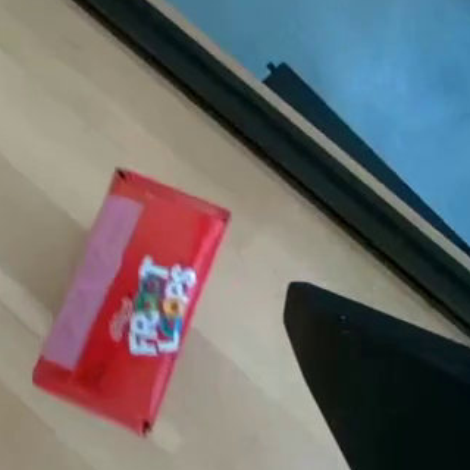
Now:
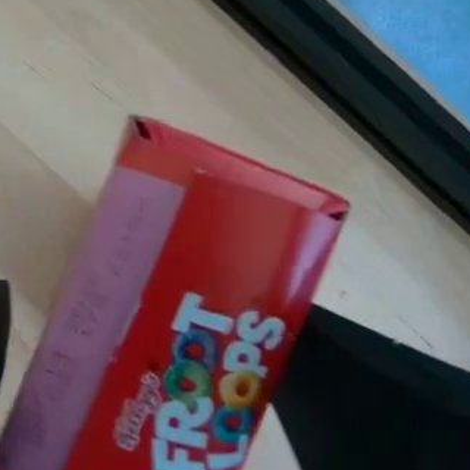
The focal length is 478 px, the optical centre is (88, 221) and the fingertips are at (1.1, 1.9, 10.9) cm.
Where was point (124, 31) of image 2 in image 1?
[115, 111]
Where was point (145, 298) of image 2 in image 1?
[123, 260]
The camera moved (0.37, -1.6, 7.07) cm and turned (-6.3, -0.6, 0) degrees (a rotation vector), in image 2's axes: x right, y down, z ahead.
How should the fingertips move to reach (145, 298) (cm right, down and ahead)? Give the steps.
Match in image 1: (123, 260)
Lens distortion: small
With the camera's turn undone = (123, 260) rotated by (6.3, 0.6, 0) degrees = (128, 207)
Parallax in y = 207 - 298 = -91 px
Pixels from centre = 207 - 221 = -14 px
Depth = (focal length · move down - pixels from centre · move ahead) / parallax = (478 · (-1.6) - (-14) · 7.07) / (-91) = (-764.8 - (-98.98)) / (-91) = -665.82 / (-91) = 7.3 cm
Right of the camera = (x - centre x) · depth / focal length = (145 - 88) · 7.3 / 478 = 0.9 cm
Down from the camera = (y - centre y) · depth / focal length = (298 - 221) · 7.3 / 478 = 1.2 cm
Offset = (right, down, depth) - fingertips = (0.9, 1.2, 7.3) - (1.1, 1.9, 10.9) = (-0.2, -0.7, -3.6) cm
If I closed now, would that point be between the fingertips? no
